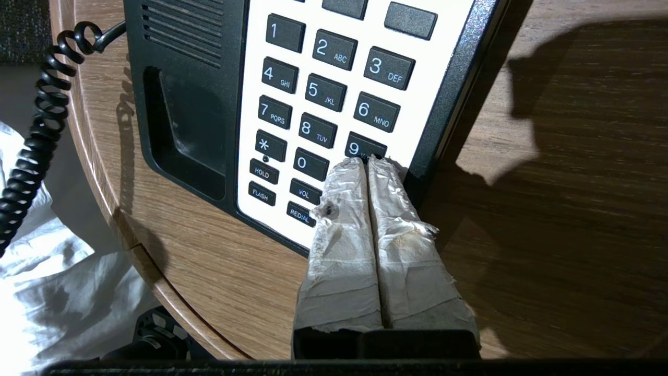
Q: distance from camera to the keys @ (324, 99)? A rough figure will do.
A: around 12 cm
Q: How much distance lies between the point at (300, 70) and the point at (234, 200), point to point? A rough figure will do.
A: around 7 cm
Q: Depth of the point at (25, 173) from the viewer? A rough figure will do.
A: around 18 cm
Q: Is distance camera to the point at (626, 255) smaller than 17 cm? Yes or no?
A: yes
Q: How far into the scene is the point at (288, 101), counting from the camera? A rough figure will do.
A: around 13 cm
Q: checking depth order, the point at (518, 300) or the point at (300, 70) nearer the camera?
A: the point at (300, 70)
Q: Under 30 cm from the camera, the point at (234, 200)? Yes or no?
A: yes
